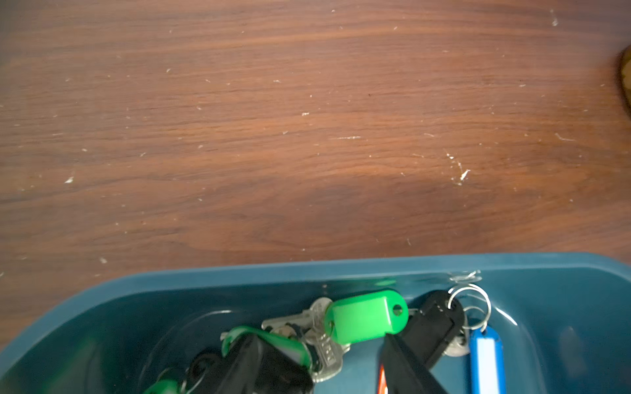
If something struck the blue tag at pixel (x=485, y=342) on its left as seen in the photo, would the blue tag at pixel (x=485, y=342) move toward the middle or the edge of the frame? the edge
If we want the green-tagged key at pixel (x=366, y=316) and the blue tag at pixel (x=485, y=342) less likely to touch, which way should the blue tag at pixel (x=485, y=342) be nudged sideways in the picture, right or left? right
